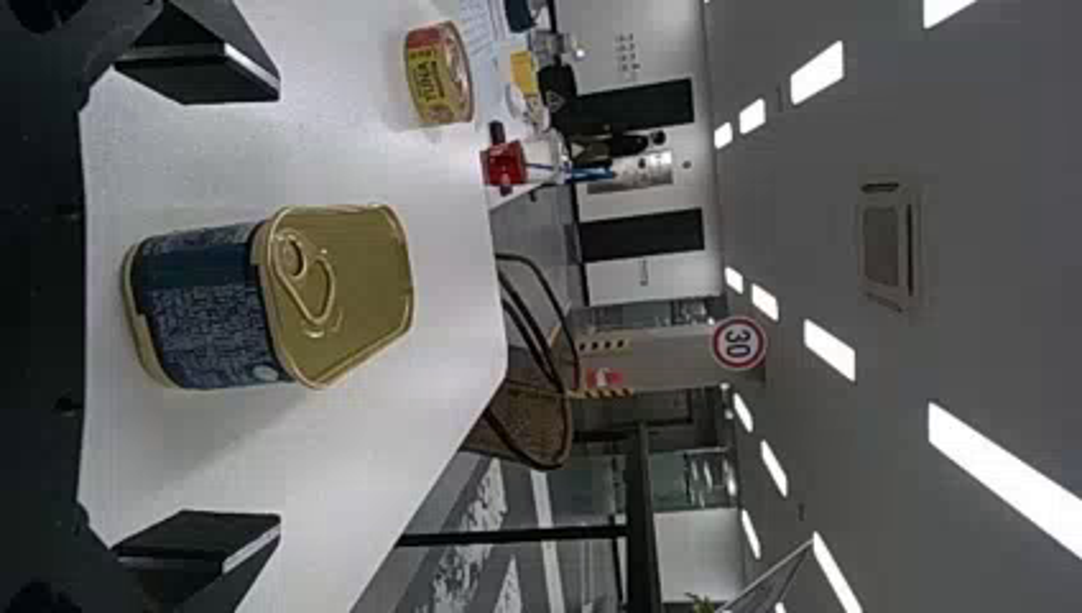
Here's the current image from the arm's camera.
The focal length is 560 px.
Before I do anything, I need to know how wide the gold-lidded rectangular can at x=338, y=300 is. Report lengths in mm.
47

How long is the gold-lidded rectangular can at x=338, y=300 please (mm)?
109

